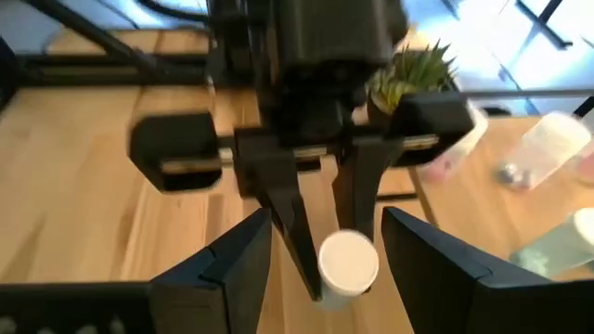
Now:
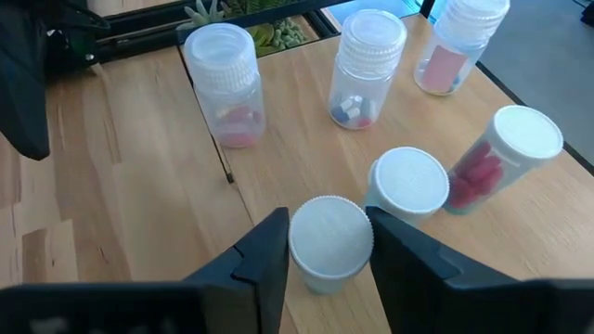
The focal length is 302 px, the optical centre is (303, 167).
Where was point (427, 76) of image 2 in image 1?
[582, 167]
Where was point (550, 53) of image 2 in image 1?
out of view
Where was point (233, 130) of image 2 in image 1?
[434, 167]
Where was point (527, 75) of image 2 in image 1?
out of view
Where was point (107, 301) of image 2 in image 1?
on the gripper
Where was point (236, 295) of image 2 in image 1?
on the gripper
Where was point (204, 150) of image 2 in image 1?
hidden
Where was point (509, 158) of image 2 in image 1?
out of view
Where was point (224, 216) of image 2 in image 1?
hidden
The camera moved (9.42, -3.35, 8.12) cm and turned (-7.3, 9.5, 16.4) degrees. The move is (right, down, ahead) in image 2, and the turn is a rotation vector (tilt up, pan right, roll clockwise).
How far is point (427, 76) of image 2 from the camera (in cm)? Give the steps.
Match in image 1: (582, 167)
Lens distortion: small
Corrected for the turn = (582, 167) rotated by (7.3, -9.5, -16.4) degrees = (491, 67)
Disparity in x = 491 - 427 = 64 px
Pixels from centre = 491 - 303 = 188 px
Depth = (focal length * move right - pixels from centre * move ahead) / disparity = (302 * 9.42 - 188 * 8.12) / 64 = (2844.84 - 1526.56) / 64 = 1318.28 / 64 = 20.6 cm
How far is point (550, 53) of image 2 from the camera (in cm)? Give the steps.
Match in image 1: out of view, so can't triangulate
Estimated depth: about 176.8 cm
